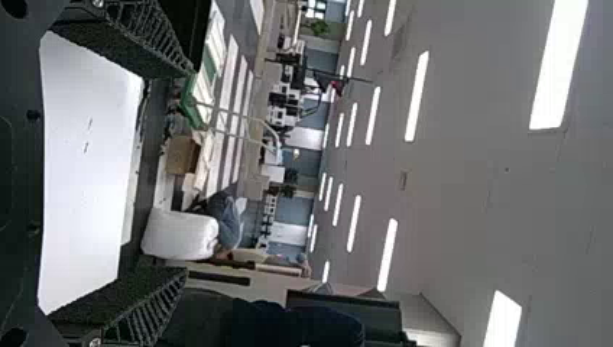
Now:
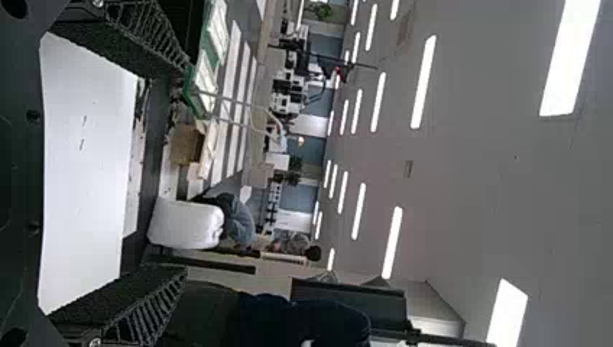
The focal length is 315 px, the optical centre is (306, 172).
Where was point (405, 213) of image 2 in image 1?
[399, 225]
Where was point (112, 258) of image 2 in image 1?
[110, 262]
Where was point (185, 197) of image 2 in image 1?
[180, 207]
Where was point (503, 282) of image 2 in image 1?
[498, 294]
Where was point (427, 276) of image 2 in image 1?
[421, 288]
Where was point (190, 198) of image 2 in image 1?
[184, 209]
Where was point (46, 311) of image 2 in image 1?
[46, 311]
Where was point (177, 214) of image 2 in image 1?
[171, 224]
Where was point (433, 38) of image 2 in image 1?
[425, 54]
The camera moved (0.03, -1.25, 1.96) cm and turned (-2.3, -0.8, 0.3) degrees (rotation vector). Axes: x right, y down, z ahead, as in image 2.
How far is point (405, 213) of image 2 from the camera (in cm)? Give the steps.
Same point in image 1: (399, 225)
Lens distortion: small
Corrected for the turn = (399, 225) rotated by (2.3, 0.8, -0.3) degrees = (403, 212)
Shift in x = 403 − 405 = -2 px, too small to triangulate
Depth by eye ≈ 437.4 cm
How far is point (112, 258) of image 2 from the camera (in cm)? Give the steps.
Same point in image 1: (110, 262)
Lens distortion: small
Corrected for the turn = (110, 262) rotated by (2.3, 0.8, -0.3) degrees = (119, 249)
Shift in y = 249 − 258 = -9 px, too small to triangulate
Depth by eye ≈ 58.9 cm
